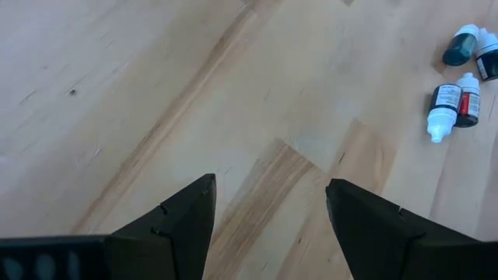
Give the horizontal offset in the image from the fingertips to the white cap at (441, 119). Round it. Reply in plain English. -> The lateral shift required before the jaws line up with the white cap at (441, 119) is 5 in right.
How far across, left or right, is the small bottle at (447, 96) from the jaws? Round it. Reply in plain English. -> Laterally, the small bottle at (447, 96) lies away from the gripper tips by 5 in right.
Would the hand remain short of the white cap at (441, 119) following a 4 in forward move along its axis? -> no
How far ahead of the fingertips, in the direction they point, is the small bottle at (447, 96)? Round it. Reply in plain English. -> Along where the gripper points, the separation between its tips and the small bottle at (447, 96) is 4 in.
